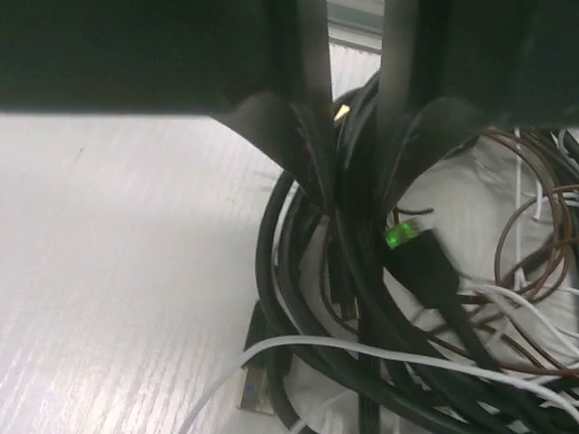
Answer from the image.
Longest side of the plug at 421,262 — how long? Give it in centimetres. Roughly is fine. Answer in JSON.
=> {"value_cm": 3}
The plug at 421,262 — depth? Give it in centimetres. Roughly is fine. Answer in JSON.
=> {"value_cm": 14}
